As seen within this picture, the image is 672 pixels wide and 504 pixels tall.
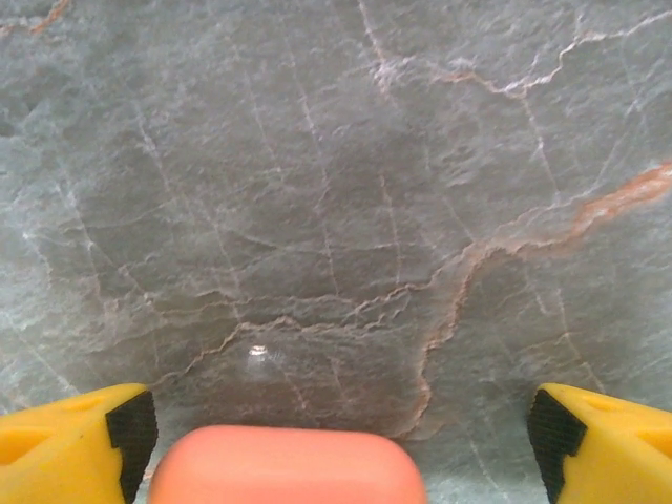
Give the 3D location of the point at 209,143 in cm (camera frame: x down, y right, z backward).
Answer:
(-2.2, -2.7, -8.5)

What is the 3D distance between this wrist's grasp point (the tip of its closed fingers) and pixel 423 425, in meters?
0.02

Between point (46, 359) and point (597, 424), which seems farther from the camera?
point (46, 359)

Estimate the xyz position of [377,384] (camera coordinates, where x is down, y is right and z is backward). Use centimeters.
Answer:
(3.1, 0.8, -9.3)

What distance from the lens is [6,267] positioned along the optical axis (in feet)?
0.30

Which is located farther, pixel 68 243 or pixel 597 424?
pixel 68 243

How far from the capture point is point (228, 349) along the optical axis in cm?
9.4

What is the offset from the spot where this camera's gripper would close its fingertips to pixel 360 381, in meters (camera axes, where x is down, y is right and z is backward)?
(-0.005, 0.004, 0.000)

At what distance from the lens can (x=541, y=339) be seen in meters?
0.09

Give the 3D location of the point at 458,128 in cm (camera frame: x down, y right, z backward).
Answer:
(-2.4, 2.3, -8.1)

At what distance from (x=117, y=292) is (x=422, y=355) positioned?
70 millimetres

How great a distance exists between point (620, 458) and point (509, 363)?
0.03m

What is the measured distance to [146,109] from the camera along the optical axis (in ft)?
0.28

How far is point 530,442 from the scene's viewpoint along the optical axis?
0.09 metres

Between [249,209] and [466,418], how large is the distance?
0.07 meters

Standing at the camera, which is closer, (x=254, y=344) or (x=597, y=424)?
(x=597, y=424)

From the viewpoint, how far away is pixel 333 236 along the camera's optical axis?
0.285ft

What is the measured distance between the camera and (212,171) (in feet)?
0.28

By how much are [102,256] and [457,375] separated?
0.275 feet

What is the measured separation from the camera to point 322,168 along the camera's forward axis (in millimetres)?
84

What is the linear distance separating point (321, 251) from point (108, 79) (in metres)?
0.06

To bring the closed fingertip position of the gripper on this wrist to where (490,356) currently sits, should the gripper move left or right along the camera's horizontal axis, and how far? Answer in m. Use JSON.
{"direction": "right", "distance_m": 0.033}

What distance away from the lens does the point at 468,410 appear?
0.306 feet

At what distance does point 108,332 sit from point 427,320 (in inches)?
2.88
